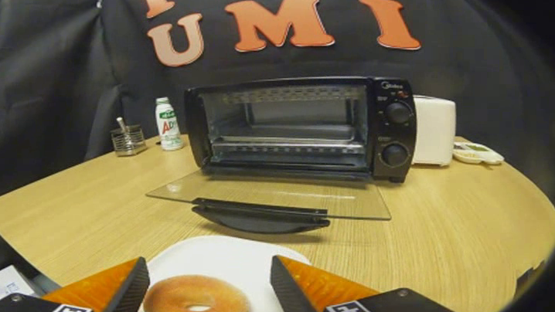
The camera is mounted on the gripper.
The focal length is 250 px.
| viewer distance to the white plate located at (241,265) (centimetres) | 21.2 |
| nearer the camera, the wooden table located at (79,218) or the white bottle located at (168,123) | wooden table |
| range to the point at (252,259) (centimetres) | 21.9 |
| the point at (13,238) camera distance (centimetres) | 21.4 |
